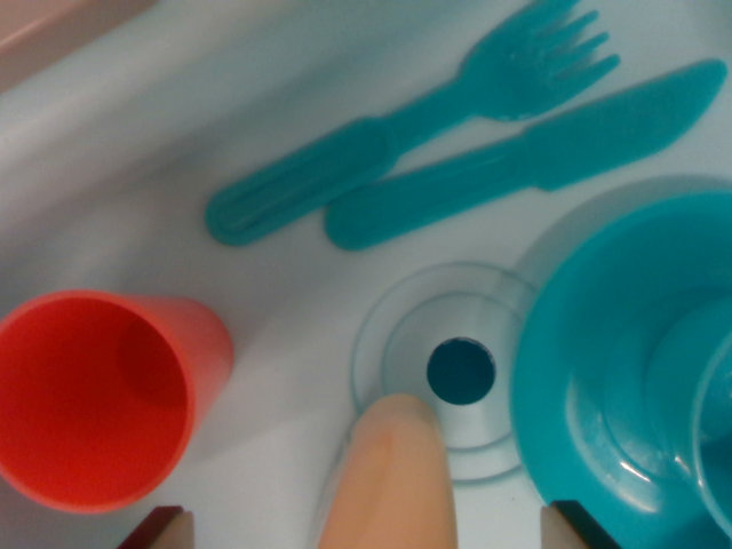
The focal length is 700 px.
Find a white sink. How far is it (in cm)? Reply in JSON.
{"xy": [286, 343], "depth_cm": 18.1}
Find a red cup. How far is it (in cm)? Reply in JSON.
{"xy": [97, 402], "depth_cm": 16.4}
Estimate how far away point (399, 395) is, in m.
0.180
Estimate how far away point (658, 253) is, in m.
0.171
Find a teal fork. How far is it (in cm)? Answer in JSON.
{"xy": [402, 120], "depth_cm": 17.6}
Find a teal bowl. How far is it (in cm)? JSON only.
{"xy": [606, 378], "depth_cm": 17.1}
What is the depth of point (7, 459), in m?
0.130
